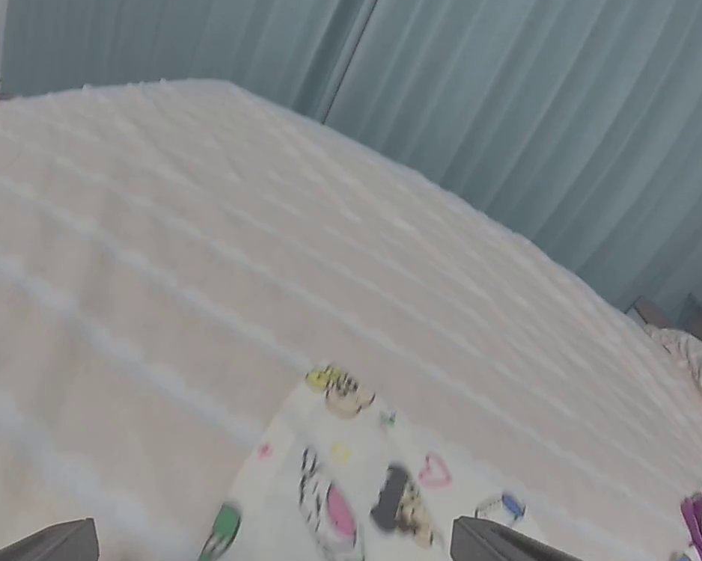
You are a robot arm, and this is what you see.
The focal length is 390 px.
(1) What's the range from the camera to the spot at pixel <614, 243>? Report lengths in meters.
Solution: Roughly 1.24 meters.
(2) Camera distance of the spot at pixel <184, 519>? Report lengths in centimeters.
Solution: Maybe 14 centimeters.
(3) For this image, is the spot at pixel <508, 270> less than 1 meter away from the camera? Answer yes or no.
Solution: Yes
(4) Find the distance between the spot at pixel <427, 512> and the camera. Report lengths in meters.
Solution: Roughly 0.21 meters.
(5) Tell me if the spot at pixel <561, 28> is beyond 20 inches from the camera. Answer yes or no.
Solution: Yes
